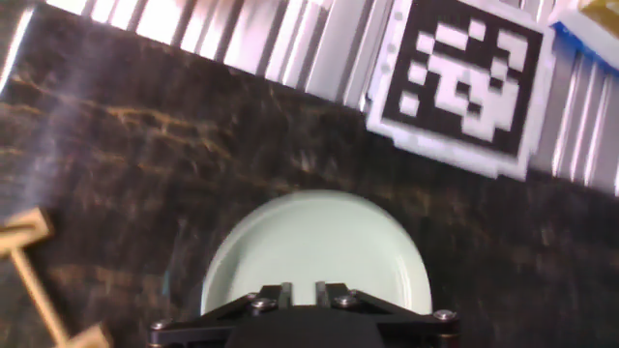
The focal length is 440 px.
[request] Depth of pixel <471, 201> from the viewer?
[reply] 430 mm.
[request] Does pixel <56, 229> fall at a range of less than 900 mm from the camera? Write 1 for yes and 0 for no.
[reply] 1
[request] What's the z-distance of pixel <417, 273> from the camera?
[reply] 389 mm, roughly.
